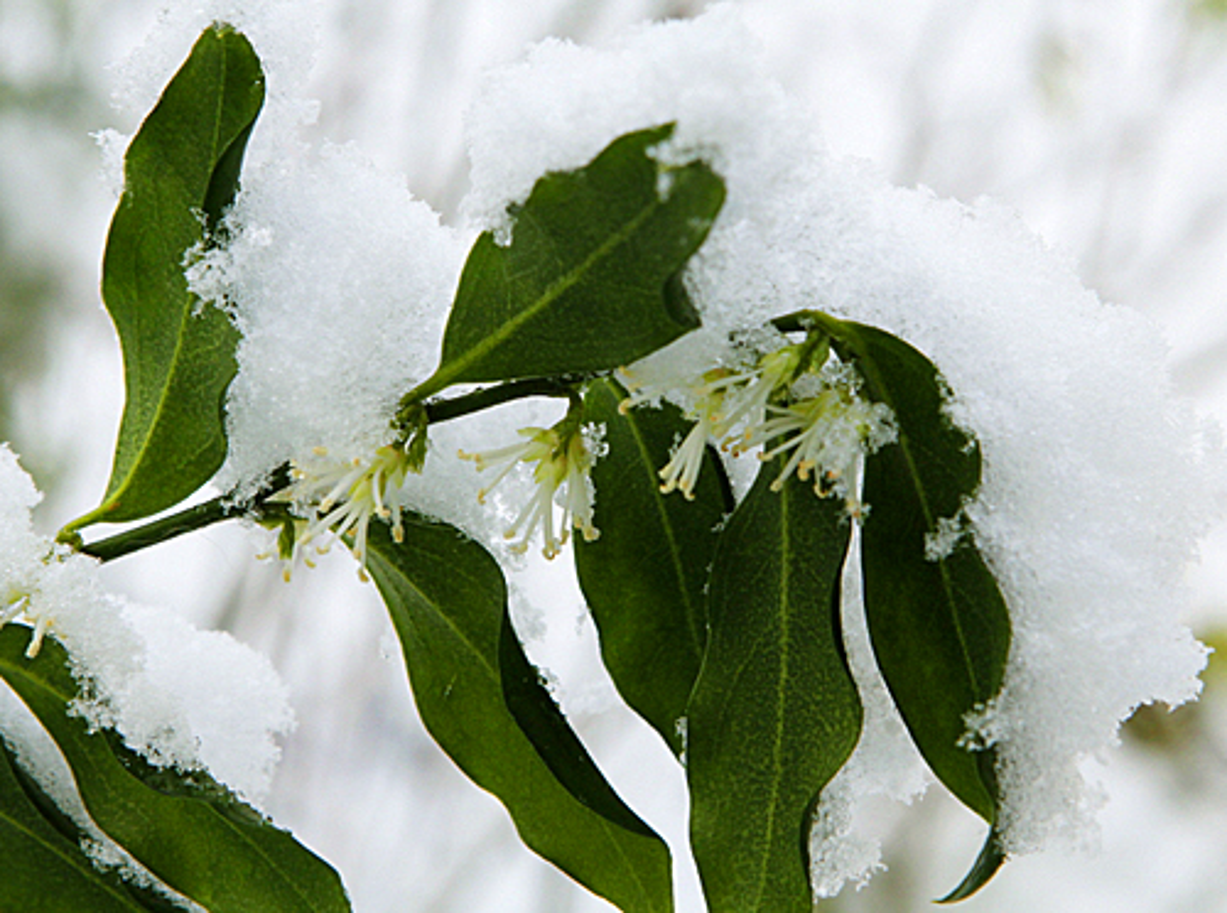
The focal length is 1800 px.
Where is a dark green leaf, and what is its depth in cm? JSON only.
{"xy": [928, 590], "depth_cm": 16.3}
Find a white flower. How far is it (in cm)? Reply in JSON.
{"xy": [720, 411], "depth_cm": 16.5}
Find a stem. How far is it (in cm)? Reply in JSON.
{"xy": [283, 472], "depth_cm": 18.2}
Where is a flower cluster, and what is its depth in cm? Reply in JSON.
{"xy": [779, 418], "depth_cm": 16.6}
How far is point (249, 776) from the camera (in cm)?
20.9
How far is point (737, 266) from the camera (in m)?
0.152
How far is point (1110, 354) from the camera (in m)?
0.169
